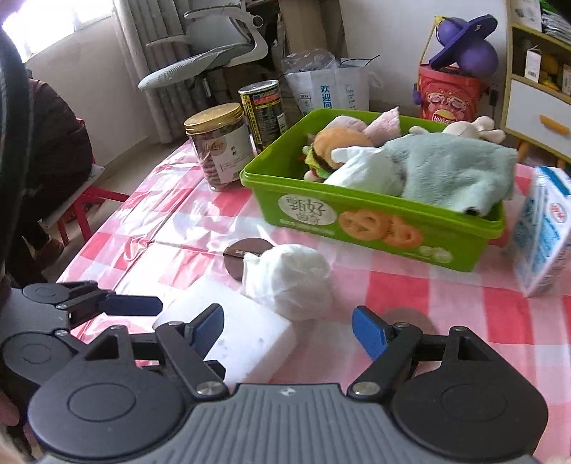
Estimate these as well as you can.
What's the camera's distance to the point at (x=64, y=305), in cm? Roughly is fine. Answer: Maybe 13 centimetres.
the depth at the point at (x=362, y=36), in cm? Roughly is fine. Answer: About 94 centimetres from the camera.
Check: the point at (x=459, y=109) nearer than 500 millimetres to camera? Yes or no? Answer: no
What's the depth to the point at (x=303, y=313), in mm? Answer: Maybe 179 millimetres.
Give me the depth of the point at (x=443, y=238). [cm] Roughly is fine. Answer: I'd estimate 19 centimetres.
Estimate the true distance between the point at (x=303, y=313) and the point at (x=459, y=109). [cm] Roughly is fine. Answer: About 98 centimetres.
